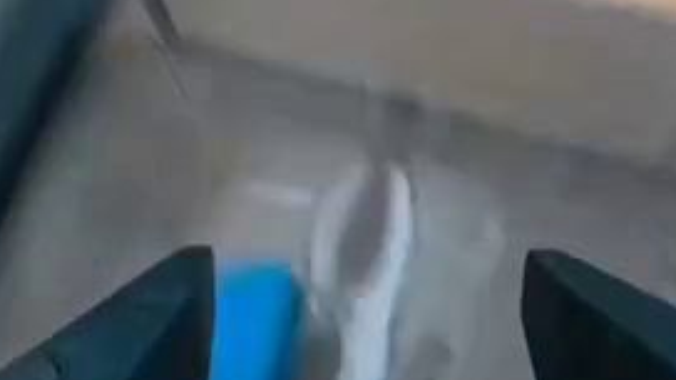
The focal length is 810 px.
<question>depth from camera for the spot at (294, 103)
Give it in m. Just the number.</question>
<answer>0.225</answer>
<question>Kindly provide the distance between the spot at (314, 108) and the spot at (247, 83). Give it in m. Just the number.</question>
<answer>0.021</answer>
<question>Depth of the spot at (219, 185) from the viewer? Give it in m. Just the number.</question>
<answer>0.218</answer>
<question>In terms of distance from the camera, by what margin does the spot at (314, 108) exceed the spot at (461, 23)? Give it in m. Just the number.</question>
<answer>0.034</answer>
